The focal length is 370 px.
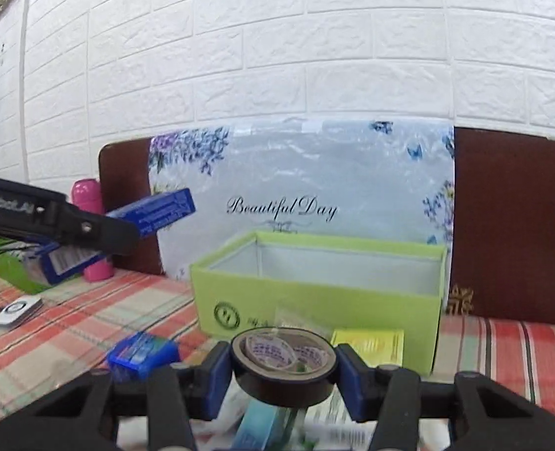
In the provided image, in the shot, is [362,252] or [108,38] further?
[108,38]

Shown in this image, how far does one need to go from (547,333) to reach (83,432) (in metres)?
0.475

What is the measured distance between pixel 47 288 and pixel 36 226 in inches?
22.79

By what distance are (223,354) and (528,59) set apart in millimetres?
489

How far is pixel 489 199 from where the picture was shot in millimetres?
401

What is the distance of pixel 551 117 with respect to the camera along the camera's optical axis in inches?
14.19

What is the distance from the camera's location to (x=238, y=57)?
1.735 ft

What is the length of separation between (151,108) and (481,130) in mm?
534

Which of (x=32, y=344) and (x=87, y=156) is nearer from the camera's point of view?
(x=32, y=344)

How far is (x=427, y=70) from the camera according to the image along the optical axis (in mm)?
421

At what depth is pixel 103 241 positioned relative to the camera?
0.162 metres

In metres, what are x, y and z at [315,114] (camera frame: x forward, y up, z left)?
(0.499, 0.155, -0.052)

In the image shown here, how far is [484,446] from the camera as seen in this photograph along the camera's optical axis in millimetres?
50

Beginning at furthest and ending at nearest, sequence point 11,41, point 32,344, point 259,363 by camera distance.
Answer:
1. point 11,41
2. point 32,344
3. point 259,363

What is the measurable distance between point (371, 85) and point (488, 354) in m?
0.362

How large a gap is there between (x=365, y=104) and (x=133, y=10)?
0.489 m

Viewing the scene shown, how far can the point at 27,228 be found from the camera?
0.136 m

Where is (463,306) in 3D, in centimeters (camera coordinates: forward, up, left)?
(43.8, -10.3, -24.8)

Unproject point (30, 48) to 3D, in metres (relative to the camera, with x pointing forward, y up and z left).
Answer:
(0.764, 0.508, 0.675)

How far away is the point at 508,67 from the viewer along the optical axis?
1.221 ft

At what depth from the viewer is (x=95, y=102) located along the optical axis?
68.2 centimetres

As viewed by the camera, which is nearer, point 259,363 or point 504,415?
point 504,415

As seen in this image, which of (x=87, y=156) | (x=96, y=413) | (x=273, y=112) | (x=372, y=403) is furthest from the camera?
(x=87, y=156)
